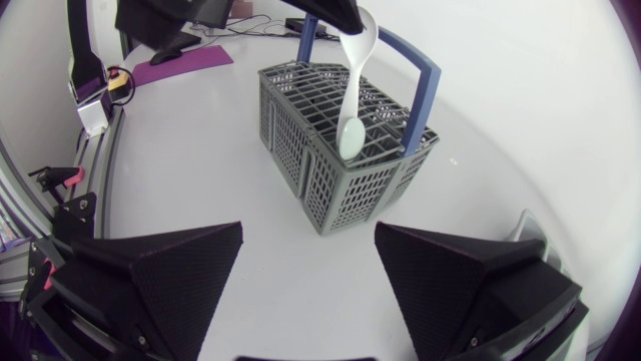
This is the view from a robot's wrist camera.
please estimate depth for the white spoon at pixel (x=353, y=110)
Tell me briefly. It's roughly 16.6 cm from the lens.
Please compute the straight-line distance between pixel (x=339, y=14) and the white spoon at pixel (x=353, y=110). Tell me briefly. 7.5 cm
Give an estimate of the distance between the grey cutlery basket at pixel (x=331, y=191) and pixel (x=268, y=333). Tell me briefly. It comes to 15.8 cm.
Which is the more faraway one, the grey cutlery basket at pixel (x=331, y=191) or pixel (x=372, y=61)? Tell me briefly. Pixel (x=372, y=61) is deeper.
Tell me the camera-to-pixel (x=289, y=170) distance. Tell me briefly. Roughly 29.9 cm.
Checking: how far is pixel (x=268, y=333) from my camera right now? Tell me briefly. Looks like 18.0 cm.
